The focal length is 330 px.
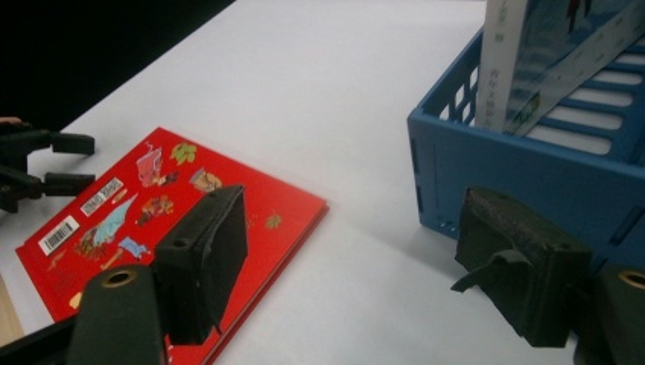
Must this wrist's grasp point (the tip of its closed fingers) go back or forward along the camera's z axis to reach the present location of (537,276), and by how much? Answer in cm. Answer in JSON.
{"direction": "back", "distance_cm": 4.6}

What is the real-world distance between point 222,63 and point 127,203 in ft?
0.77

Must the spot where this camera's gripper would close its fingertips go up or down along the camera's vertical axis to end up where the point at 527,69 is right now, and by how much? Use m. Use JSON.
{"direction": "up", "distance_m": 0.068}

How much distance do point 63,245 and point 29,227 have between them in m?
0.09

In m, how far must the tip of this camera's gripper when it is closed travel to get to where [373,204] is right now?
0.12

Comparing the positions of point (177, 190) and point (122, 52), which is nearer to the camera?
point (177, 190)

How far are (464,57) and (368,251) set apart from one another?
123 mm

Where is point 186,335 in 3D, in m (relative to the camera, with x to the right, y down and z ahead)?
(-0.029, 0.033, 0.070)

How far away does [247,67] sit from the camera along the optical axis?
414 millimetres

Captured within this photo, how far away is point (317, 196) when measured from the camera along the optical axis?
236 millimetres

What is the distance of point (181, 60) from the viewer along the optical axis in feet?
1.62

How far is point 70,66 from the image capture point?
67.3cm

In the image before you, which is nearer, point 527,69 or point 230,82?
point 527,69

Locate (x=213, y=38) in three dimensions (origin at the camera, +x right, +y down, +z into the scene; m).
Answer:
(-0.166, -0.221, 0.505)

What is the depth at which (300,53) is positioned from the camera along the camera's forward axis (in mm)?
396

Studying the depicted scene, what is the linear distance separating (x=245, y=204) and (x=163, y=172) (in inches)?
4.30

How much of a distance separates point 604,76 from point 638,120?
1.97 inches

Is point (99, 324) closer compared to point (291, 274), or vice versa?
point (99, 324)

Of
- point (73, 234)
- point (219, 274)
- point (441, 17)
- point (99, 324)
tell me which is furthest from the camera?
point (441, 17)

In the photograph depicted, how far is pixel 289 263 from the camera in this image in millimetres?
221

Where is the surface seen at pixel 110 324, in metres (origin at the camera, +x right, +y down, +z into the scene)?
(-0.034, 0.023, 0.053)

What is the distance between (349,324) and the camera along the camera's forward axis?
7.32 inches

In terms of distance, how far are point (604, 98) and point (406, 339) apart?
21.2 cm

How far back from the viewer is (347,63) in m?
0.35

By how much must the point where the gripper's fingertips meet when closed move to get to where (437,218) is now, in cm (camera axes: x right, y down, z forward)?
(5.8, 1.4, 7.8)

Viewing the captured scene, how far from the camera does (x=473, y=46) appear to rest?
0.17 metres

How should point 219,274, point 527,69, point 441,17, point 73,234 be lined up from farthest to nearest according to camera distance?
point 441,17, point 73,234, point 527,69, point 219,274
